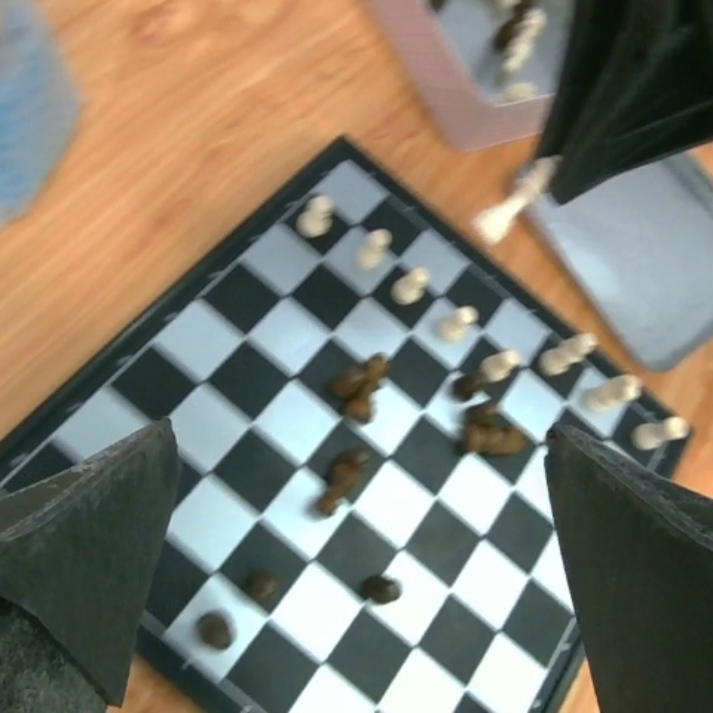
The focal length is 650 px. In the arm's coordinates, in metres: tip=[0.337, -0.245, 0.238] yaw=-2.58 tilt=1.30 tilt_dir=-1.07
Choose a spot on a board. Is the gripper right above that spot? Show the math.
Board: pixel (228, 360)
Spot straight below the gripper: (264, 544)
Error right in the picture ≈ -0.028 m
Error up in the picture ≈ 0.098 m
Picture right, in the arm's axes = (cos(yaw), sin(yaw)) = (cos(-2.58), sin(-2.58)) = (-0.846, -0.533)
Picture up, in the arm's axes = (-sin(yaw), cos(yaw)) = (0.533, -0.846)
Move = error right × picture right + error up × picture up = -0.028 × (-0.846, -0.533) + 0.098 × (0.533, -0.846) = (0.076, -0.068) m
New position = tip + move = (0.337, -0.245) + (0.076, -0.068) = (0.413, -0.313) m
Length of the move = √(0.076² + (-0.068)²) = 0.102 m
Lined up (within 0.02 m)? 0.102 ≥ 0.02, so no
